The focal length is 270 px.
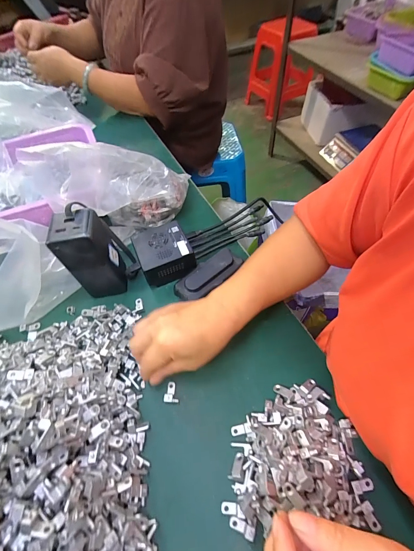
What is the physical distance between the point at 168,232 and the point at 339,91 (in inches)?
42.93

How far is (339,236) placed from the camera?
27.3 centimetres

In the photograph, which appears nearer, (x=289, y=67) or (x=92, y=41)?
(x=92, y=41)

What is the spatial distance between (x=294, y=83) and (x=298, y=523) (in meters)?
1.802

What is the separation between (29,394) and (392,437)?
0.333 metres

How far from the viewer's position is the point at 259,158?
4.968ft

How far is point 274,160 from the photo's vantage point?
151.0 centimetres

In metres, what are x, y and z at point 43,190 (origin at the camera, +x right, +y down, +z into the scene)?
(-0.297, -0.155, 0.490)

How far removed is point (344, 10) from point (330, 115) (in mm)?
971

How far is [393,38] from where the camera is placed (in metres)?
0.792

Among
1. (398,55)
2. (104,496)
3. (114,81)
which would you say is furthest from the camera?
(398,55)

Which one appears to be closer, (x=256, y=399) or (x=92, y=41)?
(x=256, y=399)

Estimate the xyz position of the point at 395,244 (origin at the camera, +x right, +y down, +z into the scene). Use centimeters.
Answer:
(13.2, -2.2, 18.9)

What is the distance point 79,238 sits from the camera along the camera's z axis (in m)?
0.305

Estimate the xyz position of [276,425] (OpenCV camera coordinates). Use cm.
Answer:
(7.3, 15.9, 28.5)

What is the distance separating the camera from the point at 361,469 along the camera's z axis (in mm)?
268

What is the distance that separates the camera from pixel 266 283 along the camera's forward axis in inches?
12.19

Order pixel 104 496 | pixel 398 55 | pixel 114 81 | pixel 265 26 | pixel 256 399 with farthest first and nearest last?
1. pixel 265 26
2. pixel 398 55
3. pixel 114 81
4. pixel 256 399
5. pixel 104 496

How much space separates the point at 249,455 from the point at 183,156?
31.97 inches

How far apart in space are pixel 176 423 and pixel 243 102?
1748 millimetres

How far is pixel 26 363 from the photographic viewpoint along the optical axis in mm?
320

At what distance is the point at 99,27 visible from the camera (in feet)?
3.052

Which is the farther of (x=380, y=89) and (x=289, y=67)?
(x=289, y=67)
